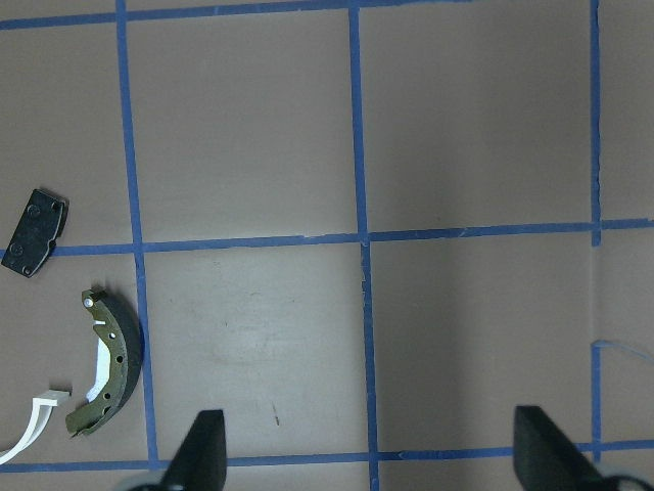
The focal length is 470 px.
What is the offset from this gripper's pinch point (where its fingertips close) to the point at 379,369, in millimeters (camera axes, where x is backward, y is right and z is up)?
(-347, 41, -73)

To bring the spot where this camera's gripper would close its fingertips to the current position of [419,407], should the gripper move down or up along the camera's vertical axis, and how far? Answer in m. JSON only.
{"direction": "down", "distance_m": 0.114}

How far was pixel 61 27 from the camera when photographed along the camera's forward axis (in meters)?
0.49

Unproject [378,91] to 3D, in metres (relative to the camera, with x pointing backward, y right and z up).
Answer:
(-0.487, 0.050, 0.160)

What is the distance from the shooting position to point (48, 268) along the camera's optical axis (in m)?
0.51

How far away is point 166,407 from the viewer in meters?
0.51

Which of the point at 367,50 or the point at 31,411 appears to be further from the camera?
the point at 31,411

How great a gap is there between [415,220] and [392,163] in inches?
2.52

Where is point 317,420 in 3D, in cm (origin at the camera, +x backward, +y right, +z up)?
(-51.2, -1.3, -18.7)

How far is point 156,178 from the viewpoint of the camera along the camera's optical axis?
0.50m

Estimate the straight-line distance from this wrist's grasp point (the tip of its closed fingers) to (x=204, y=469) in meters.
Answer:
0.06

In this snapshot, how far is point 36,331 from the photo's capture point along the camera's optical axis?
1.677 feet

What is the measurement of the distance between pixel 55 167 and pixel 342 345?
357mm

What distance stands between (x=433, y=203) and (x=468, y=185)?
0.04 m

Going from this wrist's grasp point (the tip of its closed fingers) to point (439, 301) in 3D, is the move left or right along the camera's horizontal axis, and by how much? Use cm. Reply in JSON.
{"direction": "right", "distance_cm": 10.4}

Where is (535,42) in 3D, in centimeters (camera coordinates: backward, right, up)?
(-48.1, 21.0, 20.8)

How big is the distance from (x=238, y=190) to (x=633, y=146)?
0.41m

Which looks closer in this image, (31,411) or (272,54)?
(272,54)

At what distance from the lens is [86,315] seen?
0.51 m

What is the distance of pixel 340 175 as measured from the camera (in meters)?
0.49

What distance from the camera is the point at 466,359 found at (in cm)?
50.5

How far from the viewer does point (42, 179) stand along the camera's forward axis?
0.50 m

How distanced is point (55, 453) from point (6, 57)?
1.402 ft

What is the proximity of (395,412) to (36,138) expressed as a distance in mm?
479
